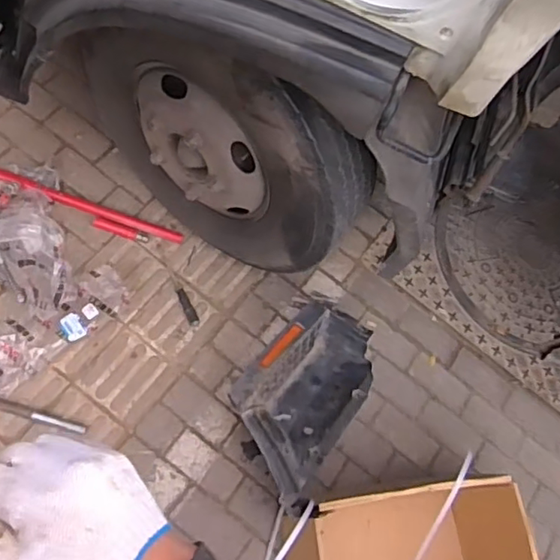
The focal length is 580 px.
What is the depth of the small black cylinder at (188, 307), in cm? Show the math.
Endpoints: (179, 287), (196, 326)
Actual size ≈ 11.4 cm
Size in the image = √((196 − 179)² + (326 − 287)²) = 43 px
Distance from the camera = focal length × actual size / size in the image = 580 × 11.4 / 43 = 153.8 cm
